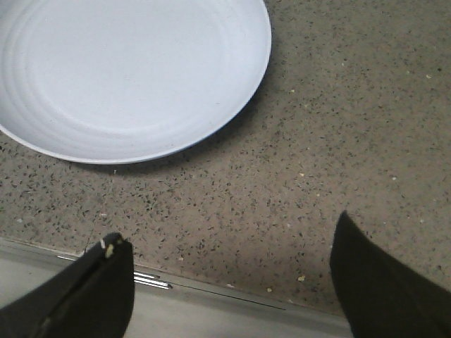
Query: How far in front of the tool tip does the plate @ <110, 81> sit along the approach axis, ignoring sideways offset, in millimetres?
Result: 183 mm
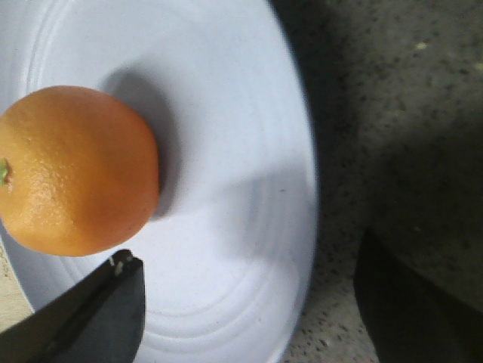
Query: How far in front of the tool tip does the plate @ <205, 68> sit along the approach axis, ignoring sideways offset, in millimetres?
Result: 68 mm
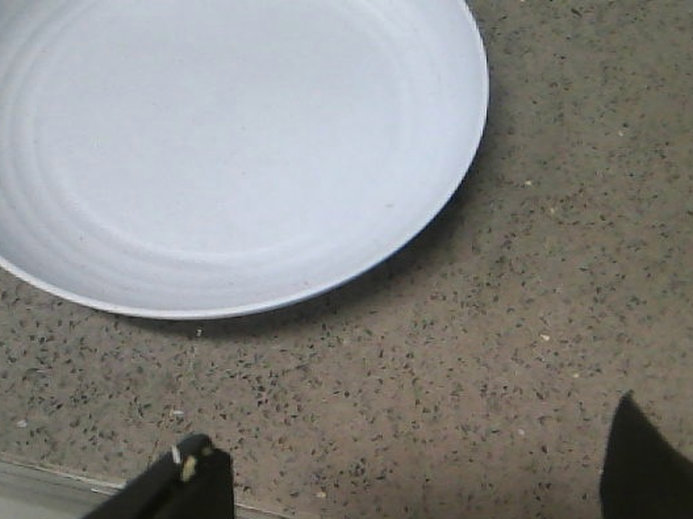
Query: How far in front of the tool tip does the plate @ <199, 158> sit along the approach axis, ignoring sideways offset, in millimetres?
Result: 187 mm
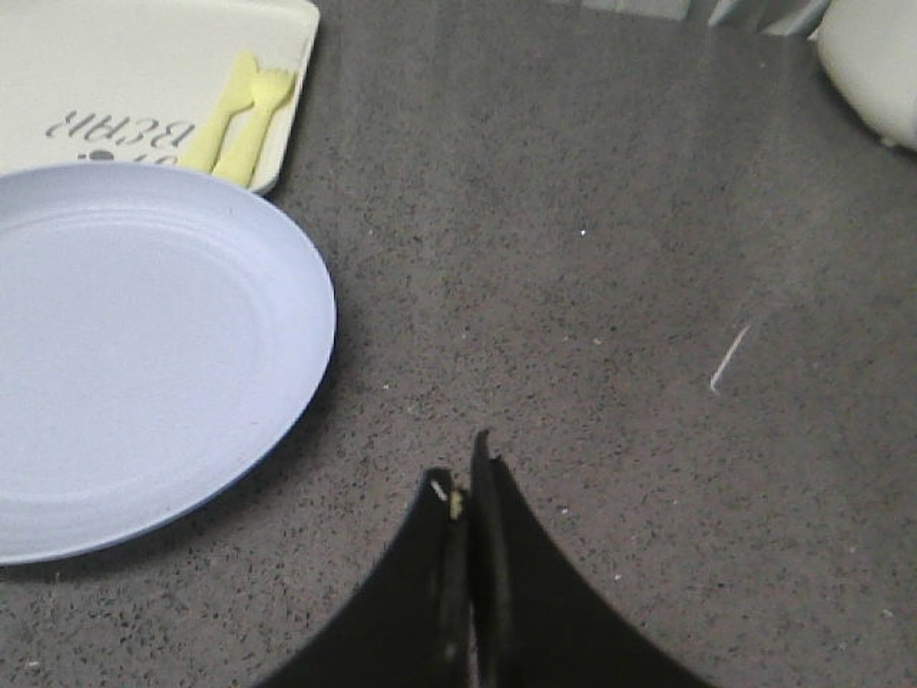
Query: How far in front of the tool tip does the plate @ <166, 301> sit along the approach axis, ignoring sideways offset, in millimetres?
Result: 245 mm
